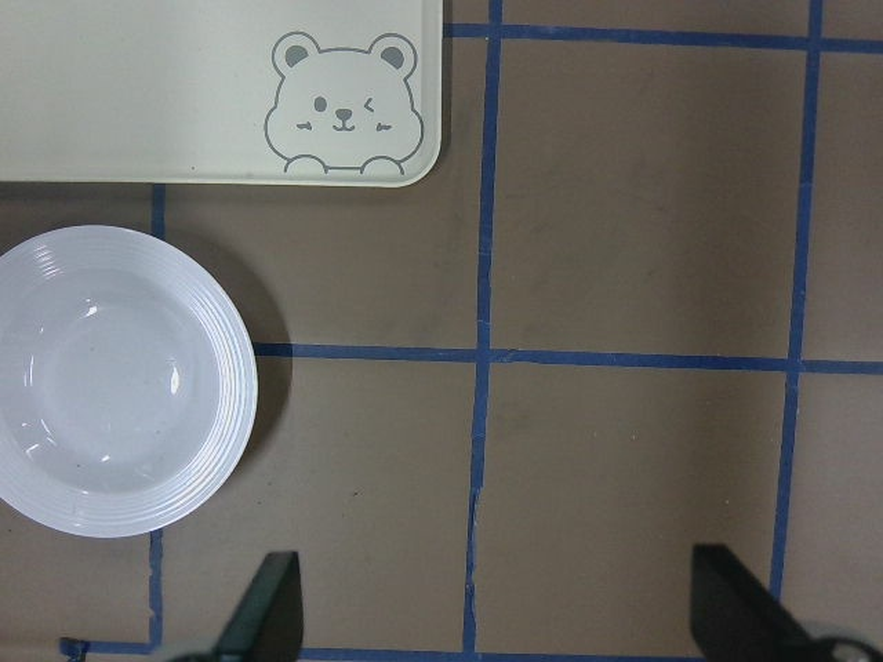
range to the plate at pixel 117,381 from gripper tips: 41 cm
